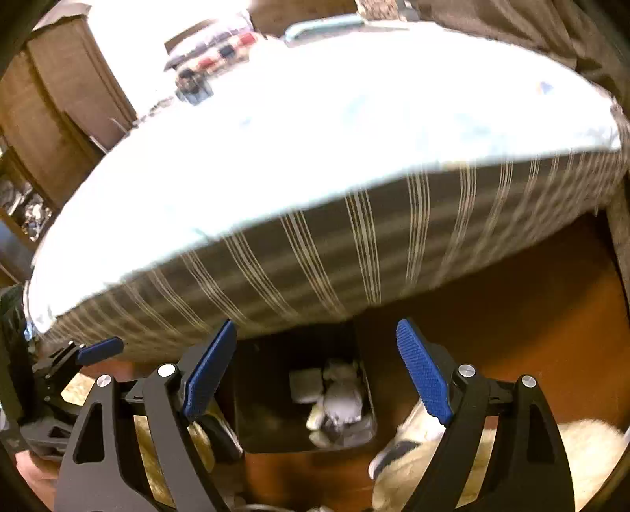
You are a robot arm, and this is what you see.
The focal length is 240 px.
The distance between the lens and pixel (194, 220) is 14.9 cm.
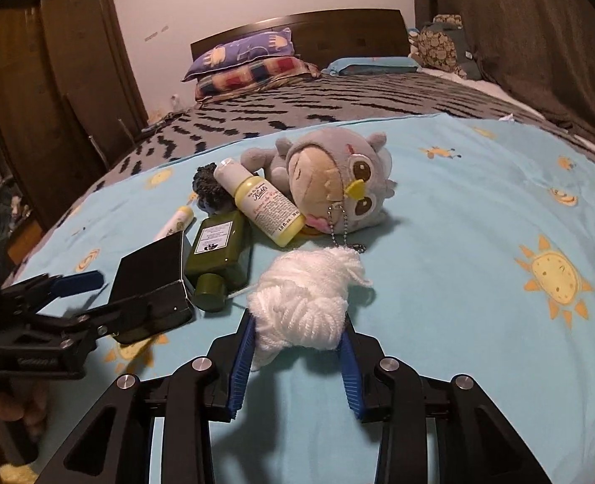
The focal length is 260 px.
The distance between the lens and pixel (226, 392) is 6.3 cm.
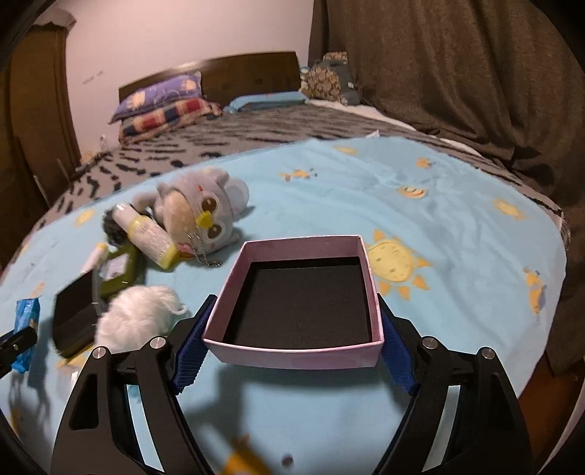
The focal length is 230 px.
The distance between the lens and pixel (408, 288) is 13.9 cm.
